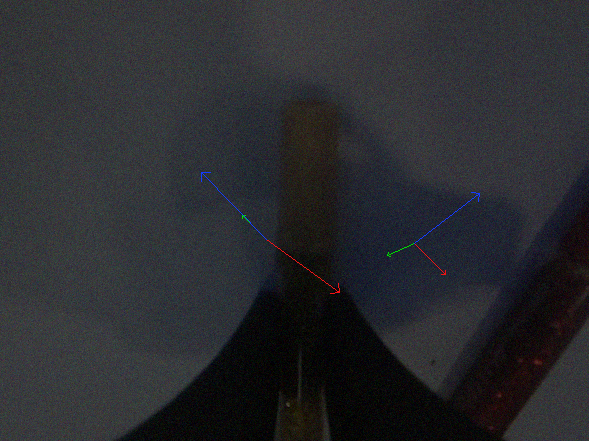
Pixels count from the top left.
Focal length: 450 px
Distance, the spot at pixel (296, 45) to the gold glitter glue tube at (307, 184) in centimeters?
3.0 cm.

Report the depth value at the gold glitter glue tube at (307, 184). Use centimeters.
10.3 cm.

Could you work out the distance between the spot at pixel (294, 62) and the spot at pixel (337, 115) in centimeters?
1.4 cm.

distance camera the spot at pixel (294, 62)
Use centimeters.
9.7 cm.

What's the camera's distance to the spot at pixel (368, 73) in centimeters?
9.8 cm.

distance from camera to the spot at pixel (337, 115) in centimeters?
10.0 cm.

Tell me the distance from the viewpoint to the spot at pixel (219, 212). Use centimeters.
10.9 cm.

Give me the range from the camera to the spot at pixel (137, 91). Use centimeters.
9.9 cm.

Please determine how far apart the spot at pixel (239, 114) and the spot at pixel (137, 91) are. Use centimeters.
2.2 cm.

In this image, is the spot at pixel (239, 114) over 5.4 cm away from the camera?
Yes.

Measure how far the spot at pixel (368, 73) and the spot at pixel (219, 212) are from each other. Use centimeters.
4.7 cm.

